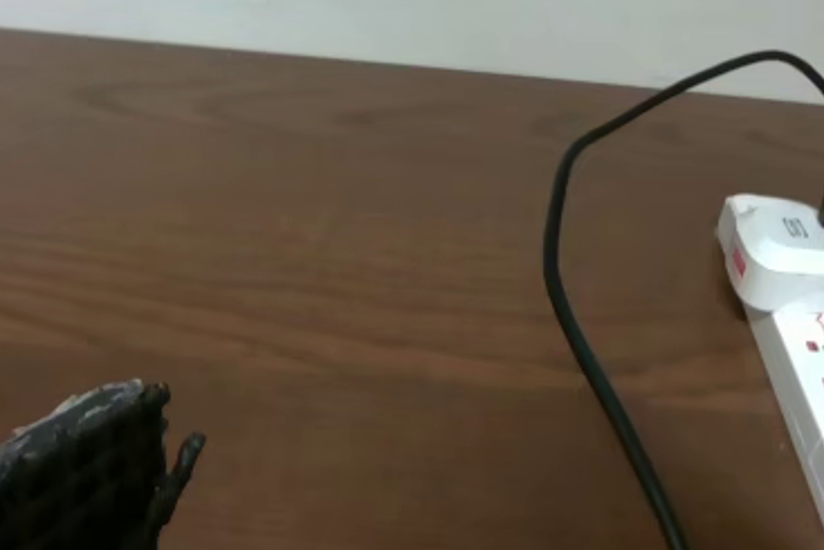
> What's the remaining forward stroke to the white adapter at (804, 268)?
213 mm along the approach axis.
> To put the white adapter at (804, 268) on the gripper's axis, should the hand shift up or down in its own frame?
It's down.
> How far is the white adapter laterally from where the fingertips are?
Close to 131 mm right.
